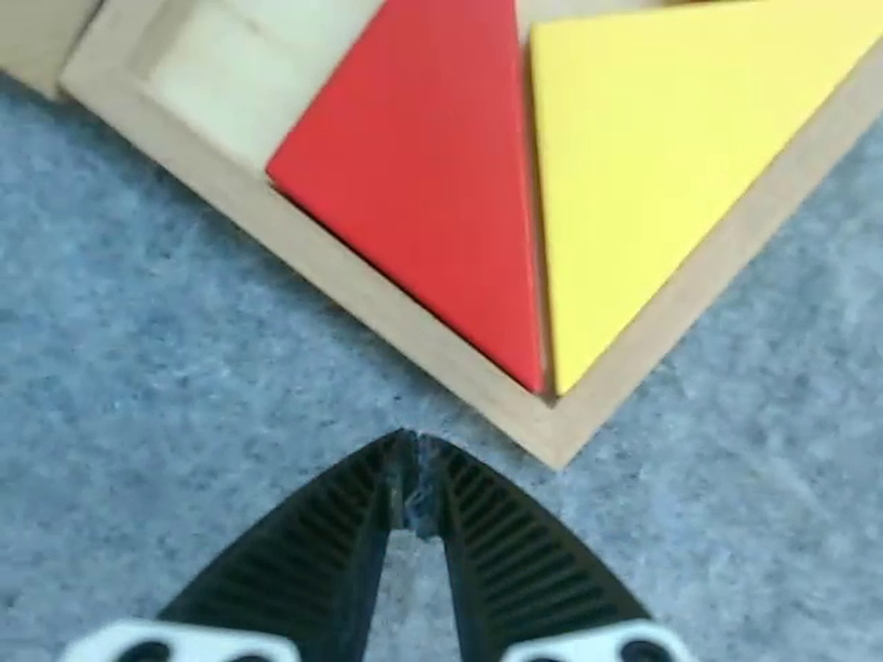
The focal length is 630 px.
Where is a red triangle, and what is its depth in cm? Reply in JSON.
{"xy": [406, 155], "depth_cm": 13.8}
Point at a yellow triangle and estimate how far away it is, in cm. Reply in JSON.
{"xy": [667, 106], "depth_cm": 13.5}
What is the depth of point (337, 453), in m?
0.149
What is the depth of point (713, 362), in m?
0.145
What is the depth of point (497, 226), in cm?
13.9
